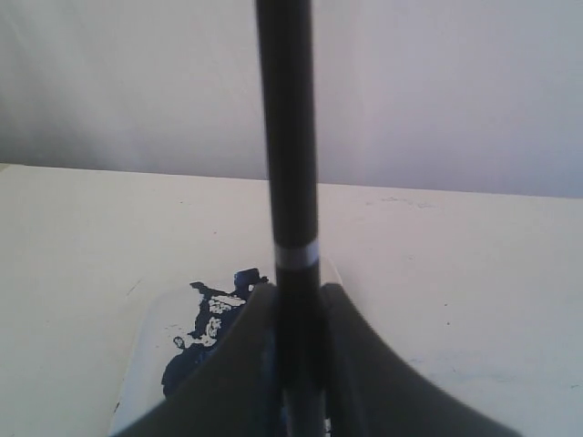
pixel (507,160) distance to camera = 60.8 cm
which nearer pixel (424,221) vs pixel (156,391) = pixel (156,391)
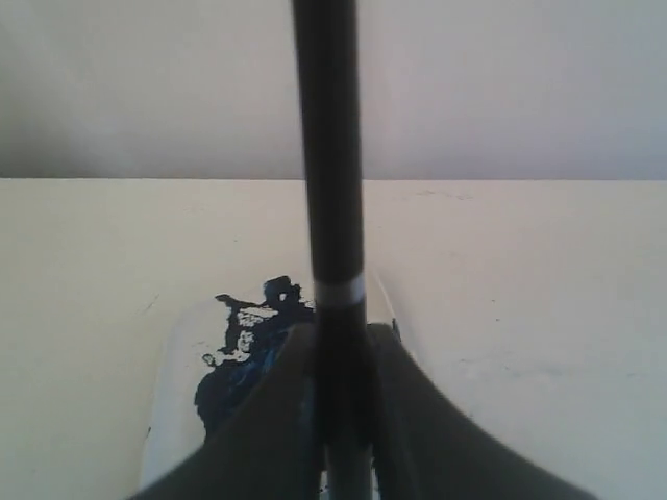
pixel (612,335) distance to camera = 43.0 cm
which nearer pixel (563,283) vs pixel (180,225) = pixel (563,283)
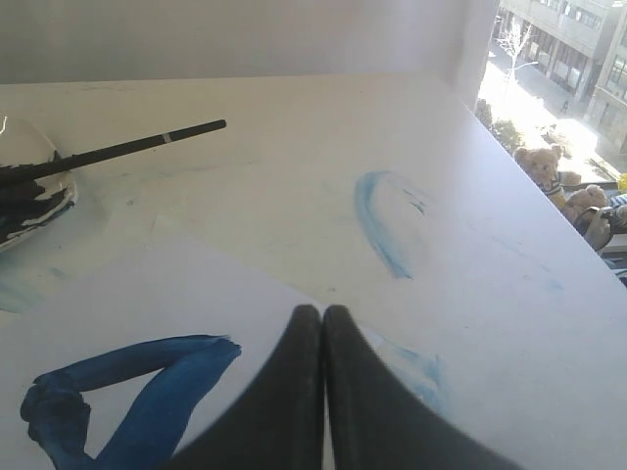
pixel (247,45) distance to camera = 74.0 cm
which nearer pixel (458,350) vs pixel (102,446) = pixel (102,446)
